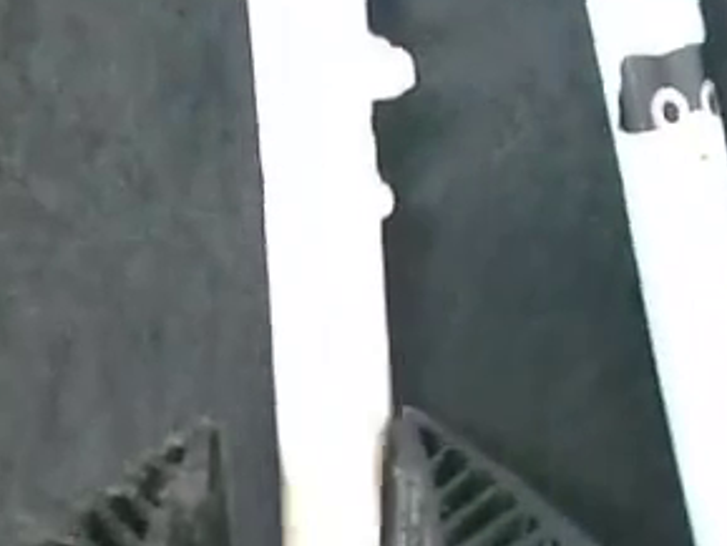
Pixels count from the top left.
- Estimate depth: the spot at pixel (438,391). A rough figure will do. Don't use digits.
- thirteen centimetres
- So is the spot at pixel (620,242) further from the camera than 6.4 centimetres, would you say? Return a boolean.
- true
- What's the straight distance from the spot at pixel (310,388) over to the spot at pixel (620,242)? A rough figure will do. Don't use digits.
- four centimetres
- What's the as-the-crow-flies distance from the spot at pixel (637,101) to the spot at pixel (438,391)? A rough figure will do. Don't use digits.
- four centimetres
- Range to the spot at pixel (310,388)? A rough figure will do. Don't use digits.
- thirteen centimetres
